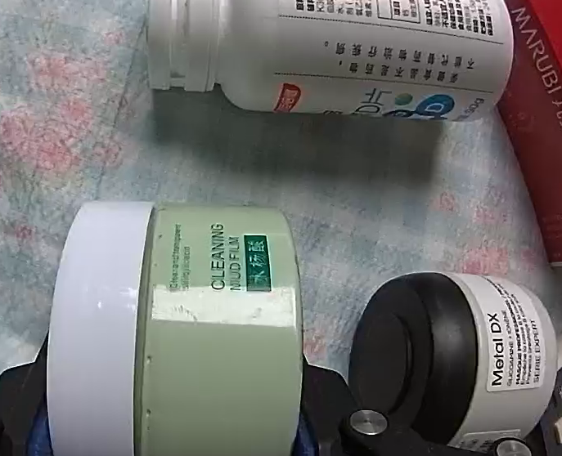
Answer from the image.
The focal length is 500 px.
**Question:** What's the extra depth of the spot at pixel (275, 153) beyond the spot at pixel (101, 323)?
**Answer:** Approx. 3.0 inches.

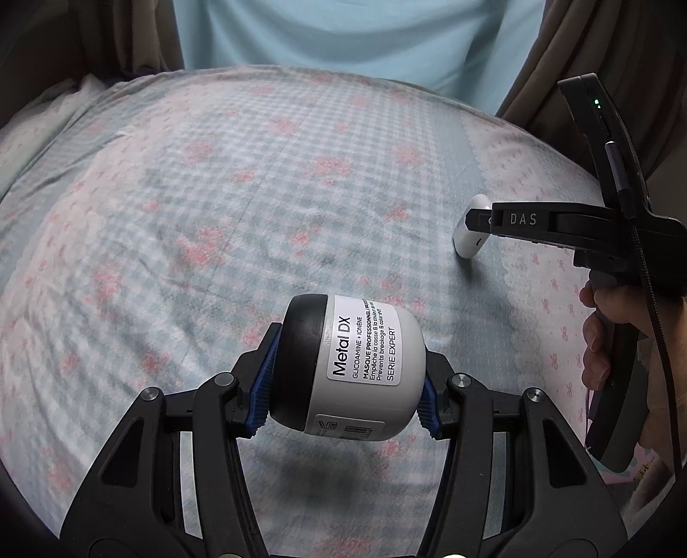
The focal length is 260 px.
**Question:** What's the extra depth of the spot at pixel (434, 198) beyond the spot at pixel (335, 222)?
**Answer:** Approx. 1.6 inches.

